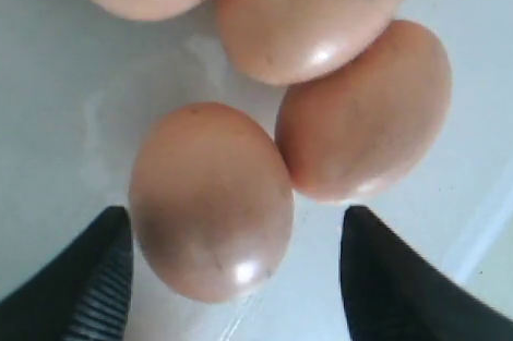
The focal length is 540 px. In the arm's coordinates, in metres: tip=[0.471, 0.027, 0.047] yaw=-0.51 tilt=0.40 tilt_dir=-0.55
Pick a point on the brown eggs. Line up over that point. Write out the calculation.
Brown eggs: at (213, 198)
Where the gripper would land: (235, 233)
Offset right in the picture ≈ -0.004 m
Offset up in the picture ≈ 0.008 m
Picture right, in the arm's axes = (cos(yaw), sin(yaw)) = (cos(-0.51), sin(-0.51)) = (0.873, -0.488)
Picture up, in the arm's axes = (-sin(yaw), cos(yaw)) = (0.488, 0.873)
Move = offset right * picture right + offset up * picture up = -0.004 * (0.873, -0.488) + 0.008 * (0.488, 0.873) = (0.000, 0.009) m
Target = tip + move = (0.471, 0.027) + (0.000, 0.009) = (0.471, 0.036) m
Length of the move = sqrt(0.000^2 + 0.009^2) = 0.009 m
Lined up to begin with (within 0.02 m)? 0.009 < 0.02, so yes
